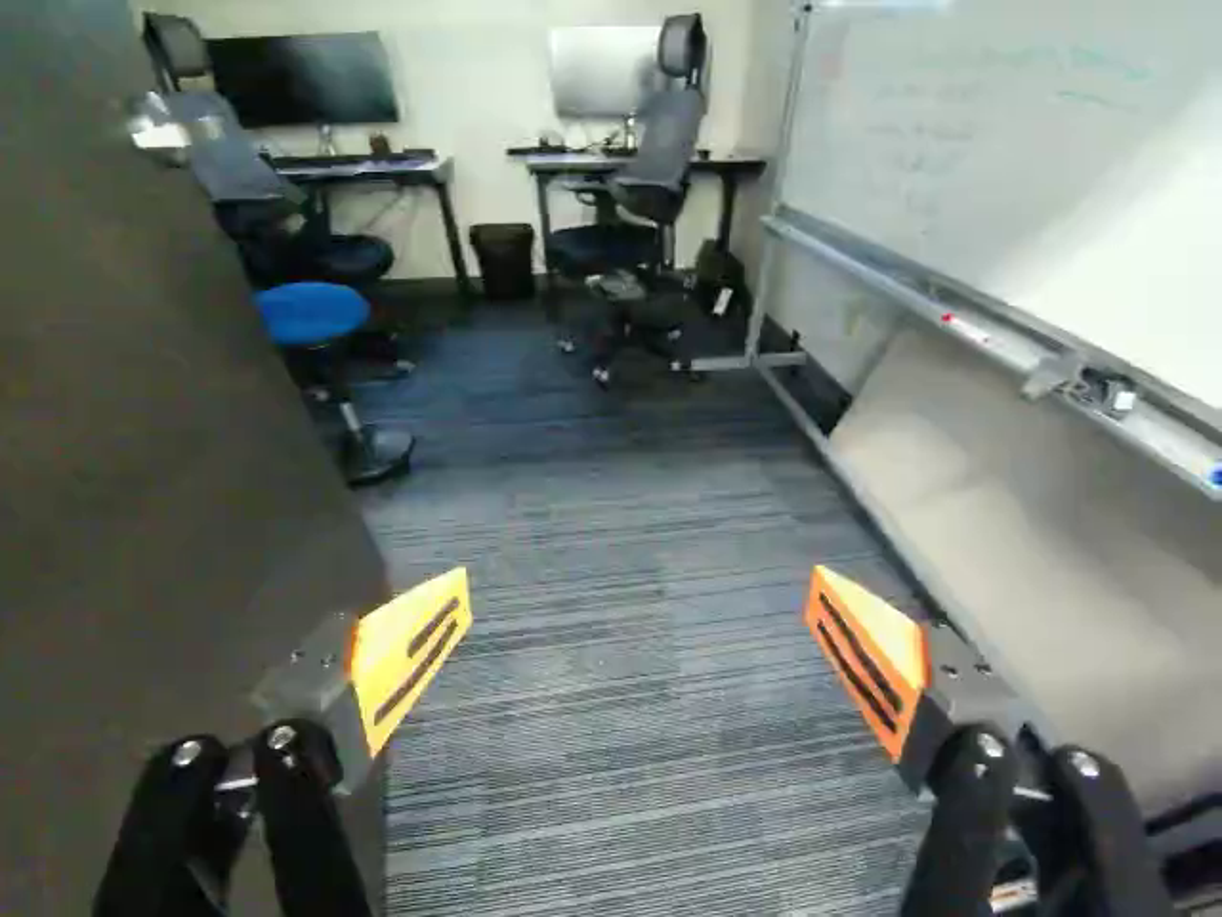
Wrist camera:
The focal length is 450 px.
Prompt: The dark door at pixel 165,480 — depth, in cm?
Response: Depth: 44.2 centimetres.

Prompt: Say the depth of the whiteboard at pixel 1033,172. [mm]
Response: About 751 millimetres.

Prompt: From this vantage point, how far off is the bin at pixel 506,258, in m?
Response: Somewhere near 2.713 metres.

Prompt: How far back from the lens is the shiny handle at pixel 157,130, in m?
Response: Around 0.529 metres.

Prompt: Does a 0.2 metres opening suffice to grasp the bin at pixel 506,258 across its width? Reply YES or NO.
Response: NO

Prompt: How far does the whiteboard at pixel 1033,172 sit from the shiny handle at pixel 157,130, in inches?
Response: It comes to 51.0 inches.

